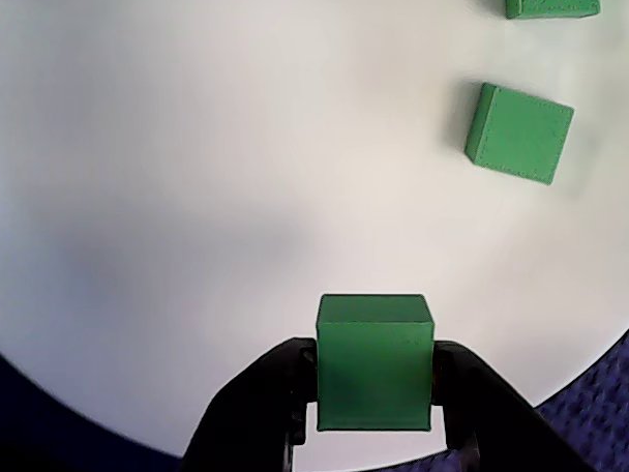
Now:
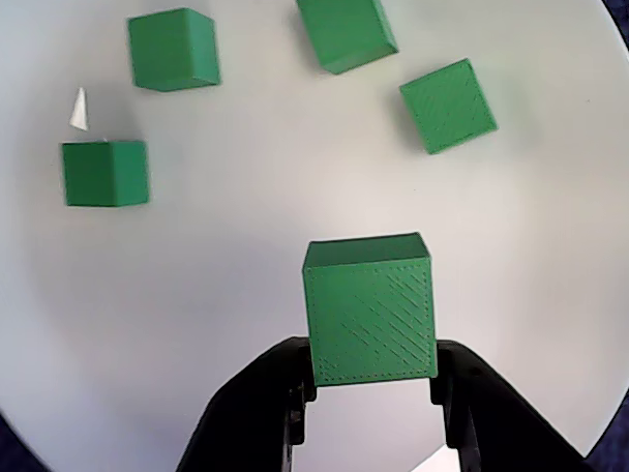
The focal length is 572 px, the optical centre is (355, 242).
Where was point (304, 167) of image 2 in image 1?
[381, 26]
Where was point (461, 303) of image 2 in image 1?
[500, 222]
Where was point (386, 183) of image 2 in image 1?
[464, 72]
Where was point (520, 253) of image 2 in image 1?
[573, 190]
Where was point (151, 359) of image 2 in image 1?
[122, 194]
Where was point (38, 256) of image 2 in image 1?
[27, 50]
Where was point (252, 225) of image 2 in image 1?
[300, 68]
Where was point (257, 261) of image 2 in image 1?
[291, 109]
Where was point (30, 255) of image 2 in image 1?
[18, 47]
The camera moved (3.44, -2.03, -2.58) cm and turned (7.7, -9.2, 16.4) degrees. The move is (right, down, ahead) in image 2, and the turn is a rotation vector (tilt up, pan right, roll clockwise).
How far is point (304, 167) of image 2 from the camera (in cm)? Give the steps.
In image 1: (381, 26)
Lens distortion: too large to triangulate
Depth by eye ≈ 18.6 cm
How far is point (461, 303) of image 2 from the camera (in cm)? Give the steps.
In image 1: (500, 222)
Lens distortion: small
Corrected for the turn = (500, 222) rotated by (-7.7, 9.2, -16.4) degrees = (600, 243)
Disparity in x = 600 - 461 = 139 px
Pixels from centre = 600 - 355 = 245 px
Depth = (focal length * move right - pixels from centre * move ahead) / disparity = (572 * 3.44 - 245 * (-2.58)) / 139 = (1967.68 - (-632.1)) / 139 = 2599.78 / 139 = 18.7 cm
